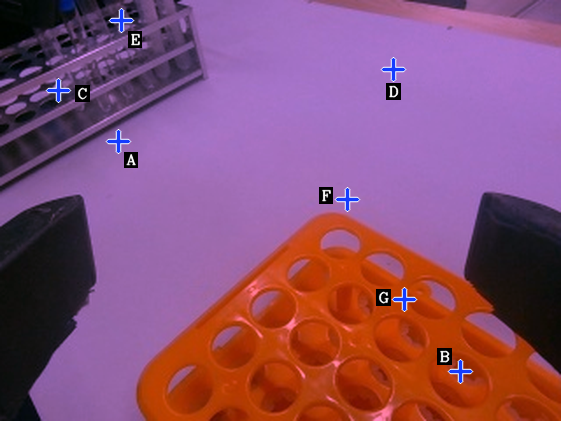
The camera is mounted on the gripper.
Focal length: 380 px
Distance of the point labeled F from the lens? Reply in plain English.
Relative to the camera, the point labeled F sits at a depth of 0.27 m.

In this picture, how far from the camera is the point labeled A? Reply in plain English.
The depth of the point labeled A is 0.34 m.

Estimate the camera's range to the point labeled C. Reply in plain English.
The point labeled C has a depth from the camera of 0.32 m.

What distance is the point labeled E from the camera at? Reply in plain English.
The point labeled E is at a depth of 0.35 m.

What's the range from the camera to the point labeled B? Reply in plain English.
Along the camera's viewing axis, the point labeled B is 0.14 m out.

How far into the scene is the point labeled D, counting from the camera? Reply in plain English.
Seen from the camera, the point labeled D lies at a depth of 0.38 m.

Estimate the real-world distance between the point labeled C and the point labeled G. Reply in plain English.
The point labeled C and the point labeled G are 0.32 m apart.

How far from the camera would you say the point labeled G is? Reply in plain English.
The point labeled G is at a depth of 0.16 m.

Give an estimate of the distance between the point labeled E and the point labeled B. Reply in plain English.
Measured point to point, the point labeled E and the point labeled B are 0.38 m apart.

